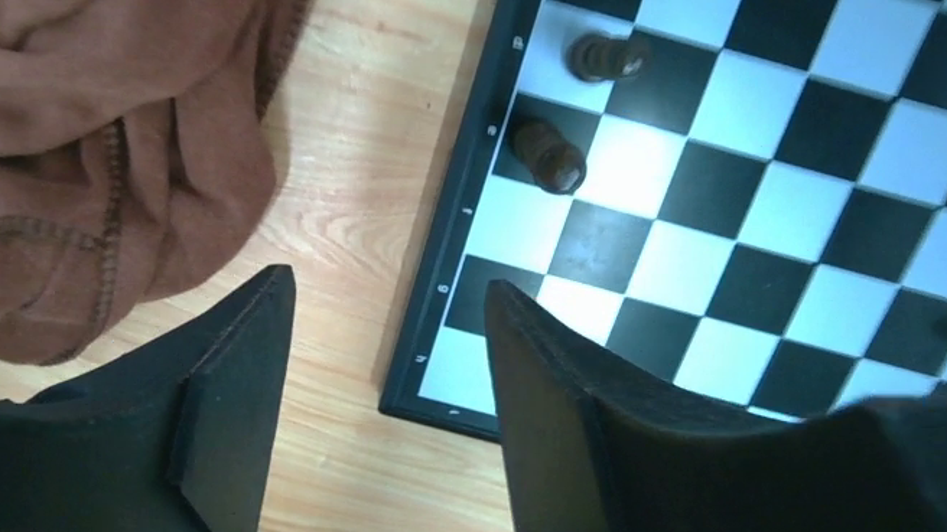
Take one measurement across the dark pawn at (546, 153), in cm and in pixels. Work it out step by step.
True span ≈ 1.4 cm
Edges: (530, 170), (563, 137)
Span in pixels = √((563 − 530)² + (170 − 137)²) = 47 px
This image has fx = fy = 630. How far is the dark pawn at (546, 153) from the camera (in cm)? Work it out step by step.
Depth = focal length × true span ÷ span in pixels = 630 × 1.4 ÷ 47 = 18.8 cm
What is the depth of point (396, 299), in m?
0.261
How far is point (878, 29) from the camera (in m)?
0.208
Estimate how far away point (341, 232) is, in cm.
25.5
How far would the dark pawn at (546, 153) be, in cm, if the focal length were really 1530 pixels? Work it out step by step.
Depth = focal length × true span ÷ span in pixels = 1530 × 1.4 ÷ 47 = 45.6 cm
